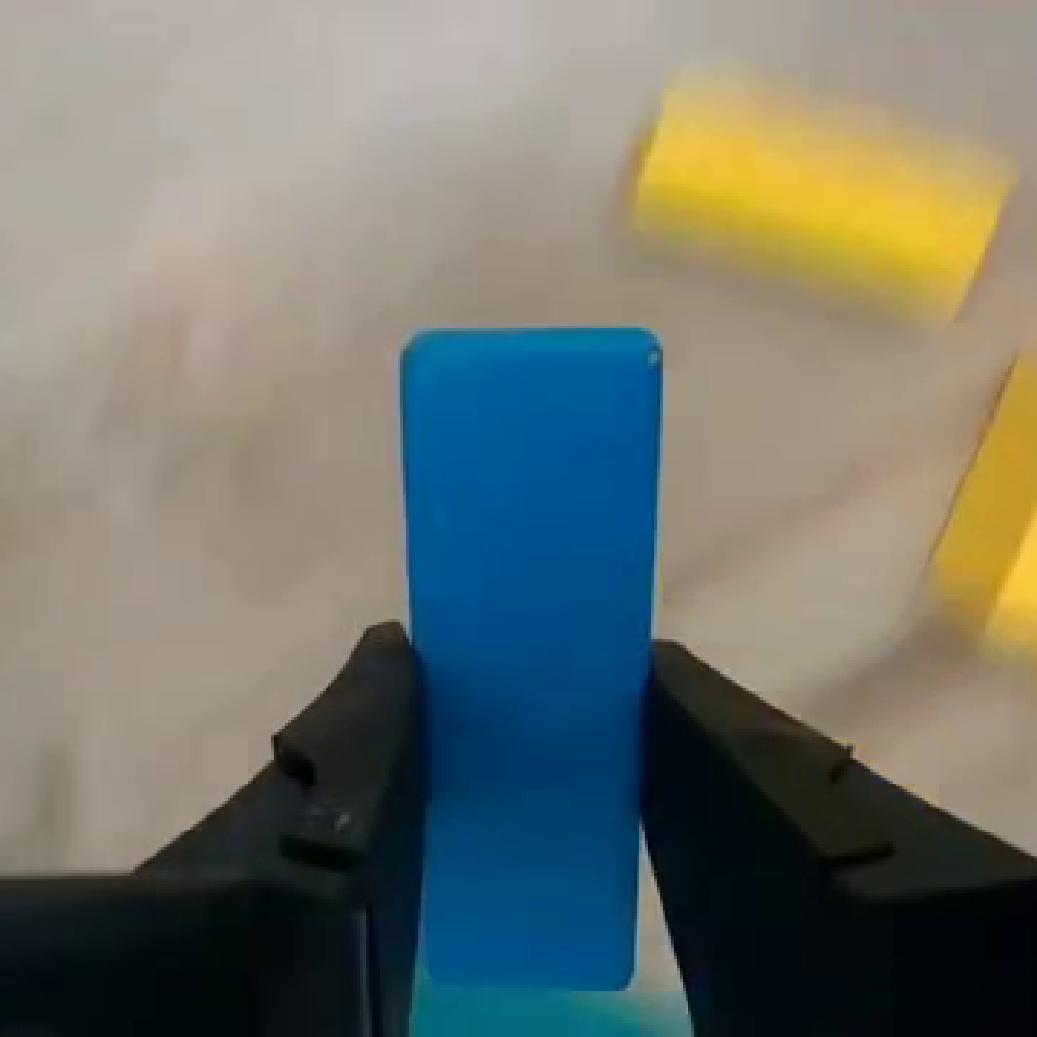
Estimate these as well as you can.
- Depth from the camera, the yellow block at (825, 191) as reference: is the blue block at (531, 404) closer or farther?
[a] farther [b] closer
- b
- Is the width of the yellow block at (825, 191) shorter than 20 mm?
[a] Yes [b] No
- b
- I'm trying to figure out the layout here. Is the yellow block at (825, 191) on the left or the right of the blue block at (531, 404) in the photo?
[a] right [b] left
- a
- If the robot picked up the blue block at (531, 404), which way would it have to carry it in the image to reach the yellow block at (825, 191), down or up?
[a] up [b] down
- a
